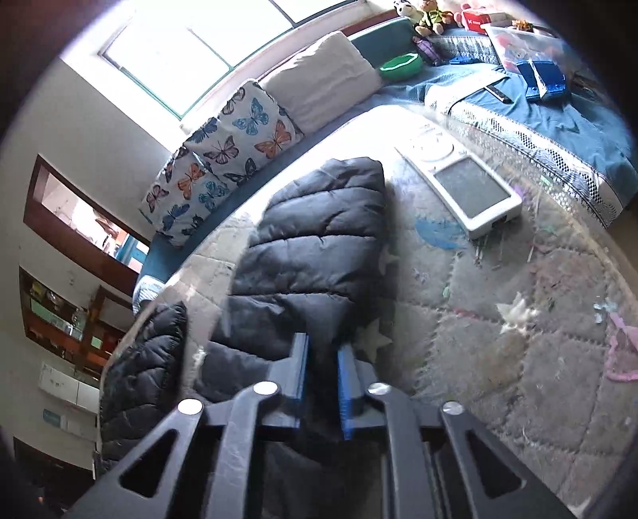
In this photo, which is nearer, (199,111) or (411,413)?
(411,413)

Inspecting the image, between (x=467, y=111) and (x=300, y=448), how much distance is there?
2.899ft

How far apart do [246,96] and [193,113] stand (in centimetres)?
92.3

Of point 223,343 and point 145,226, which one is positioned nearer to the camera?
point 223,343

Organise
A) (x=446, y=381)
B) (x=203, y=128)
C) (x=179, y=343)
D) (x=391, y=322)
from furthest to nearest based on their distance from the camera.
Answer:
(x=203, y=128) → (x=179, y=343) → (x=391, y=322) → (x=446, y=381)

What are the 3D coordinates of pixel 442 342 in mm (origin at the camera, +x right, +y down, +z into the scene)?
(56, 32, 100)

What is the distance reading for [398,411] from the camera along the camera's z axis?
6.4cm

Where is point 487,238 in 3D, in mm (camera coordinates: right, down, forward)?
(89, -19, 108)

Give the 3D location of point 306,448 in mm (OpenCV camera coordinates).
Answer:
(-8, 91, 103)

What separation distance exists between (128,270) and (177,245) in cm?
118.4

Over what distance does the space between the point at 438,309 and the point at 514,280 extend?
43 millimetres

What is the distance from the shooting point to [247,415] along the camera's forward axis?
61 millimetres

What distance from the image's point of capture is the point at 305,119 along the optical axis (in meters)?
1.167

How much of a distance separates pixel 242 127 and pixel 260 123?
0.110 metres

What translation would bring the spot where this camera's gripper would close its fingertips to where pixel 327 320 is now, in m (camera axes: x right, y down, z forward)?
(0.001, -0.013, -0.009)

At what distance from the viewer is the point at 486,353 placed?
0.278 feet

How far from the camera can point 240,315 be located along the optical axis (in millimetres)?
153

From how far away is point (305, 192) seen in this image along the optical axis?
0.191 metres

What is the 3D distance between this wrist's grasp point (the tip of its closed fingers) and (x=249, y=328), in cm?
4.9

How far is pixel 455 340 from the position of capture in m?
0.096

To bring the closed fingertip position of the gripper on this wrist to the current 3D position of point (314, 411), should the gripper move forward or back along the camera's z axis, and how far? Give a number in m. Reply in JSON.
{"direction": "back", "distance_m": 0.021}

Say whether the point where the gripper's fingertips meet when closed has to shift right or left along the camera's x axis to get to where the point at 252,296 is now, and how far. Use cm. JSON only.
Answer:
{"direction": "left", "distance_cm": 4.9}

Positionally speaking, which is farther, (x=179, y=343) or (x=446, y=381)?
(x=179, y=343)

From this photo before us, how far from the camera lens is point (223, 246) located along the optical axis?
301 mm

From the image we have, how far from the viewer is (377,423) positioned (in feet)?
0.211

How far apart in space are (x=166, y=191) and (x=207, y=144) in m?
0.428

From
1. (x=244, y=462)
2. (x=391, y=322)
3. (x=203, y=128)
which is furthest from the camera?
(x=203, y=128)
